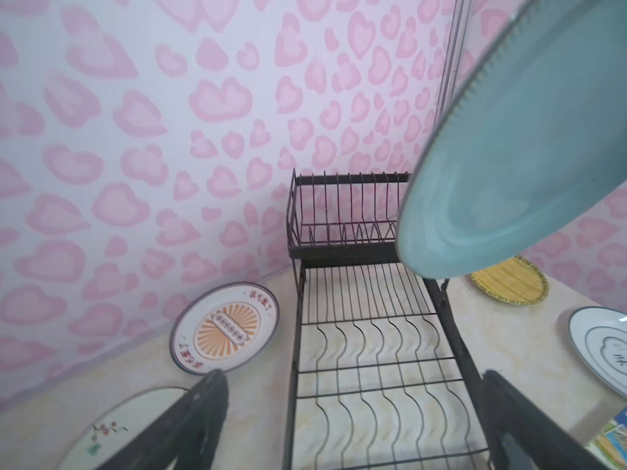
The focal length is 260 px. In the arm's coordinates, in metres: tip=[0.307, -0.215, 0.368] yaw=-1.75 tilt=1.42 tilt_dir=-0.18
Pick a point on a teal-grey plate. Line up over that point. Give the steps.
Teal-grey plate: at (573, 102)
Where the gripper would land: below the image
Offset right in the image ≈ 0.111 m
Offset up in the image ≈ 0.095 m
Image right, in the arm's axes = (cos(yaw), sin(yaw)) = (cos(-1.75), sin(-1.75)) = (-0.178, -0.984)
Image up, in the arm's axes = (-sin(yaw), cos(yaw)) = (0.984, -0.178)
Move = offset right × image right + offset up × image up = 0.111 × (-0.178, -0.984) + 0.095 × (0.984, -0.178) = (0.074, -0.126) m
New position = tip + move = (0.307, -0.215) + (0.074, -0.126) = (0.381, -0.341) m
Distance to move = √(0.074² + (-0.126)²) = 0.146 m
Lined up already (within 0.02 m)? 0.146 ≥ 0.02, so no
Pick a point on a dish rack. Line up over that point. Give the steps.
Dish rack: at (385, 407)
Where the gripper would land: below the image
Offset right in the image ≈ 0.072 m
Offset up in the image ≈ 0.140 m
Image right, in the arm's axes = (cos(yaw), sin(yaw)) = (cos(-1.75), sin(-1.75)) = (-0.178, -0.984)
Image up, in the arm's axes = (-sin(yaw), cos(yaw)) = (0.984, -0.178)
Move = offset right × image right + offset up × image up = 0.072 × (-0.178, -0.984) + 0.140 × (0.984, -0.178) = (0.125, -0.096) m
New position = tip + move = (0.307, -0.215) + (0.125, -0.096) = (0.432, -0.311) m
Distance to move = √(0.125² + (-0.096)²) = 0.158 m
Lined up already (within 0.02 m)? 0.158 ≥ 0.02, so no
